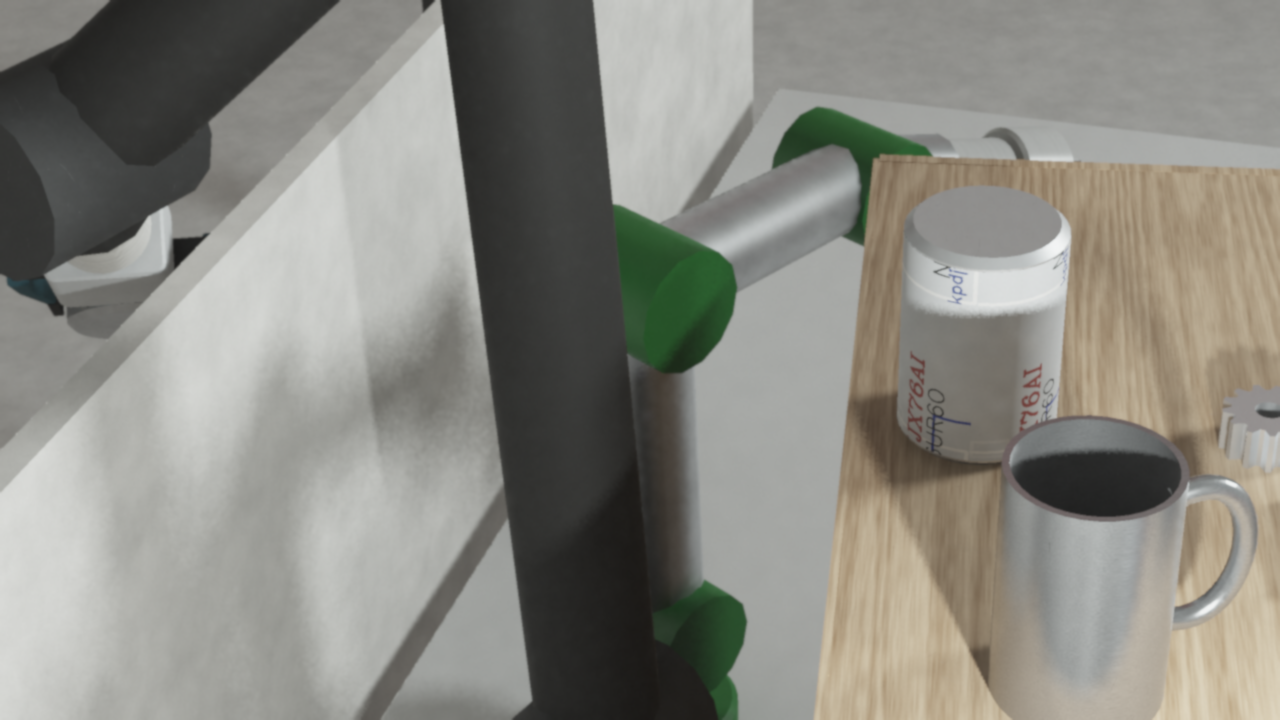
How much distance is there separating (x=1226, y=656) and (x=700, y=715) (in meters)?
0.507

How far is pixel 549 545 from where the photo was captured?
4.300 feet

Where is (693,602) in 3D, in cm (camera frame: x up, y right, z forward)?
(-15.4, 3.4, 150.3)

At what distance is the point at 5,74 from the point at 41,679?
12.41 inches

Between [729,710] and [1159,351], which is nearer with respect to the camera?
[1159,351]

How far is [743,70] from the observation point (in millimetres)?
2408

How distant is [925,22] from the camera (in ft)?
14.925

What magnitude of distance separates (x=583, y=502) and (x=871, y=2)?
3.465 metres

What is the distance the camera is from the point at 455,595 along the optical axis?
1820mm

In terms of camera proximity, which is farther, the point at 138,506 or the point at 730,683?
the point at 730,683

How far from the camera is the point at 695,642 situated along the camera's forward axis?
4.957 feet

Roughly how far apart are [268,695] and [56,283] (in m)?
0.319

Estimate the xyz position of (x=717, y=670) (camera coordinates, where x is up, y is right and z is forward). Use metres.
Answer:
(-0.203, 0.051, 1.541)

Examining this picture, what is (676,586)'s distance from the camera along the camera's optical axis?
1.498m

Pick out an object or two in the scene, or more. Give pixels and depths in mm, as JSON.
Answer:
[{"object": "can", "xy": [980, 320], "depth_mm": 1039}]

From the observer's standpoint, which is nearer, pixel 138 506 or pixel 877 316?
pixel 877 316

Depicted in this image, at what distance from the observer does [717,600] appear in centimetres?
151.1

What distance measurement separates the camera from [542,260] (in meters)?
1.217
